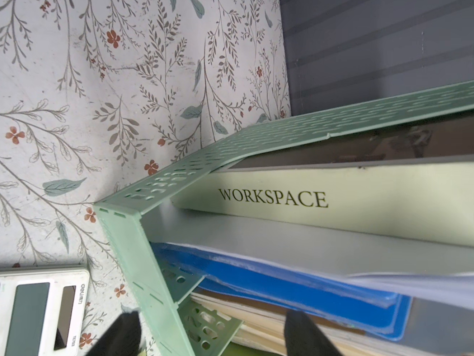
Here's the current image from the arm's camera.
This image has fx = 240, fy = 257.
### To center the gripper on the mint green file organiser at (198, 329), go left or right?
Left.

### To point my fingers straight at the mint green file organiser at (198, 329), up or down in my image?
Down.

